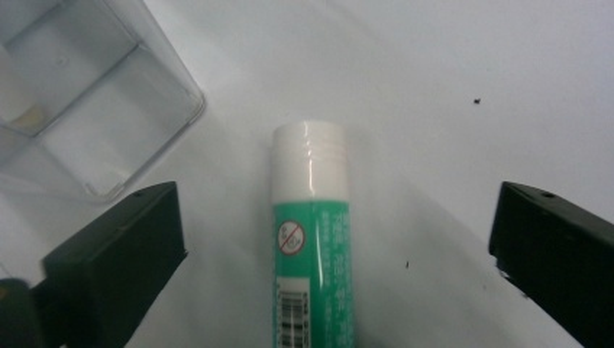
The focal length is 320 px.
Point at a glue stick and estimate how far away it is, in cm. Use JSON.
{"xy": [312, 239], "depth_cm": 9.2}
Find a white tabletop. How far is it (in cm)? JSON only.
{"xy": [448, 87], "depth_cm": 13.0}
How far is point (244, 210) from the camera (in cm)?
11.8
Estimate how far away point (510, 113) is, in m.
0.13
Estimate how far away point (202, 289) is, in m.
0.11
